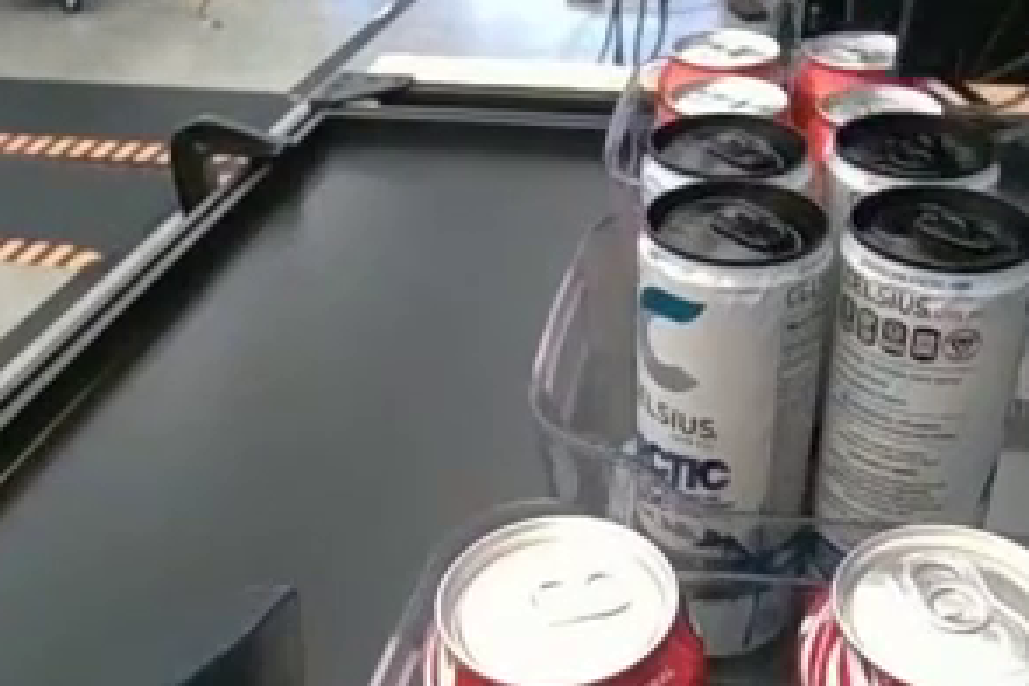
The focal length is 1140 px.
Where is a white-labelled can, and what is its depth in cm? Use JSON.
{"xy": [936, 246], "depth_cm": 31.5}
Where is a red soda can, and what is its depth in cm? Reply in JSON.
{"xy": [561, 642], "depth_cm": 24.2}
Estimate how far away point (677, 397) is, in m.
0.337
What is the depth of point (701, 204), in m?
0.340
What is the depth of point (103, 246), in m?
2.644
